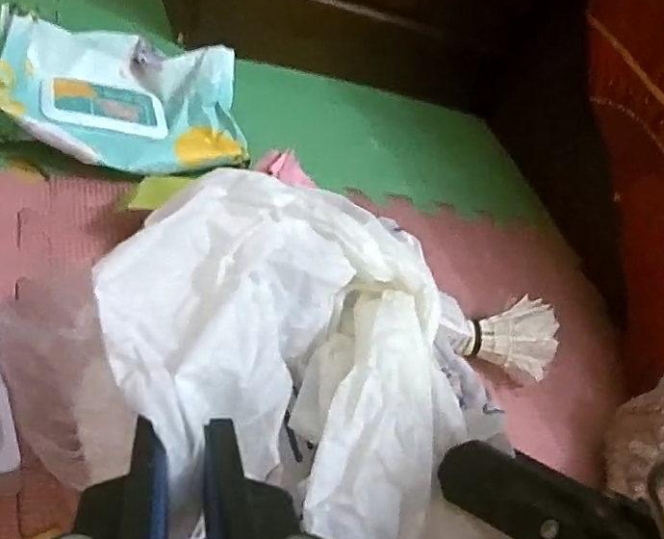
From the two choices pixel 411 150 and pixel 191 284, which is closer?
pixel 191 284

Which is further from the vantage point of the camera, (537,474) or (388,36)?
(388,36)

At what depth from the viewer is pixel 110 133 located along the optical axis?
38.1cm

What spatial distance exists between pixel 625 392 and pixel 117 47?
21.96 inches

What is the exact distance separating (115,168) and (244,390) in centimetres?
31.1

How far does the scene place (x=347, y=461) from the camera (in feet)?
0.436

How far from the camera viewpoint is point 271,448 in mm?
132

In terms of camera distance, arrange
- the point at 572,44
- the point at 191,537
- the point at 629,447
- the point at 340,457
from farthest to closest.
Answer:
the point at 572,44, the point at 629,447, the point at 340,457, the point at 191,537

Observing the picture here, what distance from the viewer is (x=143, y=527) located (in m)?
0.081

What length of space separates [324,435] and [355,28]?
1.810 feet

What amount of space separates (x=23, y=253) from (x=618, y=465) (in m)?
0.438

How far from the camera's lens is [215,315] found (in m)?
0.131

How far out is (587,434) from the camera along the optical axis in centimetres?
45.1

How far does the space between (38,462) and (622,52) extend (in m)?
0.626

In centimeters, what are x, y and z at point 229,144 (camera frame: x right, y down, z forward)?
(-7.3, -9.2, 42.3)

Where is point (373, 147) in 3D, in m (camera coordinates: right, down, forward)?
(0.044, -0.118, 0.574)

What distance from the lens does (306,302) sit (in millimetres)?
153

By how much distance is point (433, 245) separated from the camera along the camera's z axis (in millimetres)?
510

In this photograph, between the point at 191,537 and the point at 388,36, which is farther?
the point at 388,36

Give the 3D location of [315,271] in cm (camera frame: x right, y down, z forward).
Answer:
(-0.4, 0.1, 15.7)

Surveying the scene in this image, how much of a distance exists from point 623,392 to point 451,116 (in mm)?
389

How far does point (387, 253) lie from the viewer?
175 mm

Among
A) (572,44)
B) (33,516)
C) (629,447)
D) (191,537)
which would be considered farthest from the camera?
(572,44)
